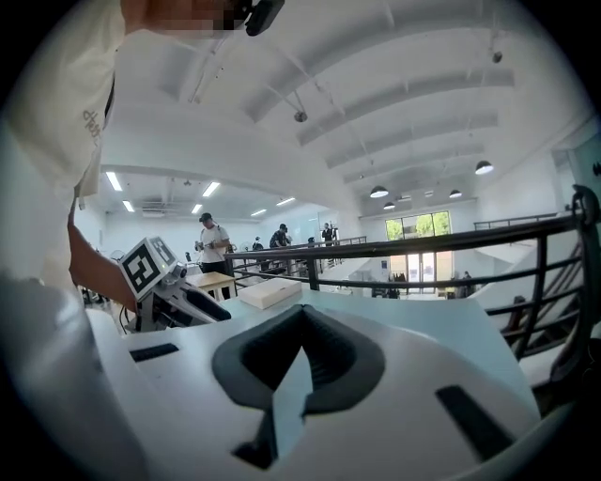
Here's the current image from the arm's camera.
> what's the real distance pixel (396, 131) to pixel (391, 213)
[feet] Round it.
11 feet
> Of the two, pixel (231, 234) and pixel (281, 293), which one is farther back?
Pixel (231, 234)
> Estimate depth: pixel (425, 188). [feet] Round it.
15 feet
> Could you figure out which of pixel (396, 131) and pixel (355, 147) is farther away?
Pixel (355, 147)
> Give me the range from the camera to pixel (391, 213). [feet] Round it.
17 feet
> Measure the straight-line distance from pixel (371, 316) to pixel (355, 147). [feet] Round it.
15 feet
